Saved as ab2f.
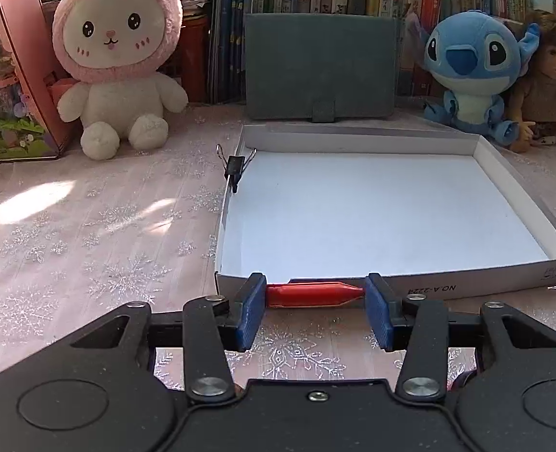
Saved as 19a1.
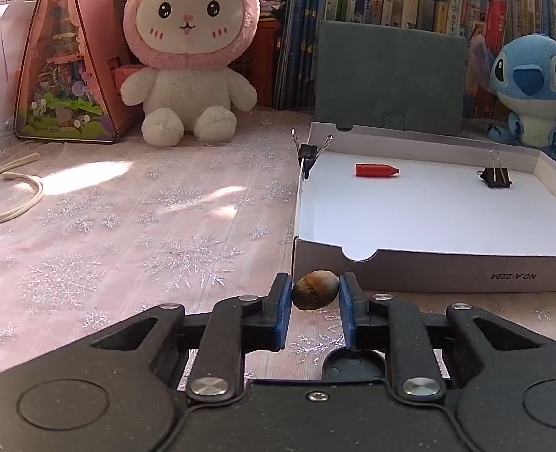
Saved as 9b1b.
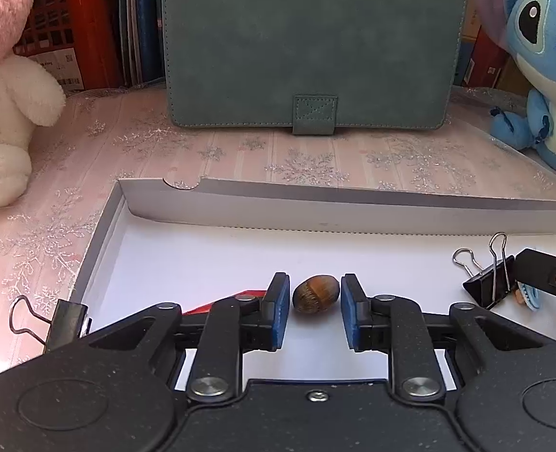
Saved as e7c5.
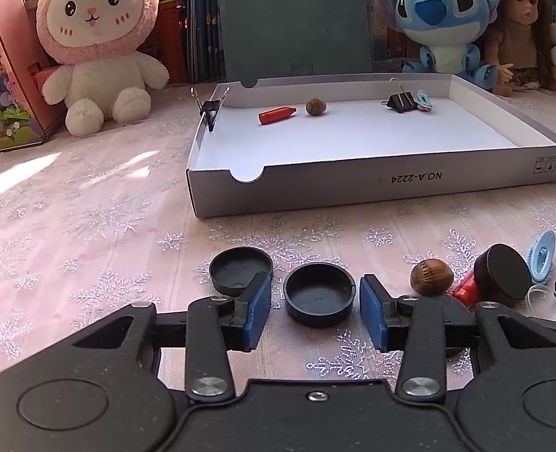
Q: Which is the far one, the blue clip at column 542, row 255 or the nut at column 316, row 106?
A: I think the nut.
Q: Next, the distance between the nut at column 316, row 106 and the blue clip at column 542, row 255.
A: Somewhere around 10.7 inches.
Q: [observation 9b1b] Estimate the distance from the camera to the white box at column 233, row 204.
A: Around 7.6 inches.
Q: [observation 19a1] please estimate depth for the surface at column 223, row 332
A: Looks like 3.3 inches.
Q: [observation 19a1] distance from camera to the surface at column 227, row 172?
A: About 13.8 inches from the camera.
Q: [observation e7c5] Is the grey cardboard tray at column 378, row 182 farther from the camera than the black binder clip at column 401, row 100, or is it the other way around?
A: The black binder clip, it's more distant.
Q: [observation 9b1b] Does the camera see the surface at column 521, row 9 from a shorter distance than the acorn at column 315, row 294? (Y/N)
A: N.
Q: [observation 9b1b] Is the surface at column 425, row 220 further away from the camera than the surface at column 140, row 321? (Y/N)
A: Y.
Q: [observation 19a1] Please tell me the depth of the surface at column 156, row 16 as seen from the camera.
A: Maybe 13.3 inches.
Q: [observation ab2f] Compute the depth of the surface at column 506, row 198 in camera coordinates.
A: Depth: 13.5 inches.
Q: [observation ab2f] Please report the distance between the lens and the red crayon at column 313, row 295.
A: Roughly 5.4 inches.
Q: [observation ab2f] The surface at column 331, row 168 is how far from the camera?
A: 15.3 inches, roughly.
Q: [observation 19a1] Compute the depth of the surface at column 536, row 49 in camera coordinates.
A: The camera is 14.0 inches from the surface at column 536, row 49.
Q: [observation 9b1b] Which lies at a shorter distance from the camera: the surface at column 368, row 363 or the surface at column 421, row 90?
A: Pretty sure it's the surface at column 368, row 363.
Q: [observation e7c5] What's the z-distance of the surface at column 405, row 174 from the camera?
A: The depth is 8.8 inches.
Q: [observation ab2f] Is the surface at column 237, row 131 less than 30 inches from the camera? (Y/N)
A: Y.
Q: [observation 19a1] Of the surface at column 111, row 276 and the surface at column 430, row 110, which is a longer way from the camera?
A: Probably the surface at column 430, row 110.
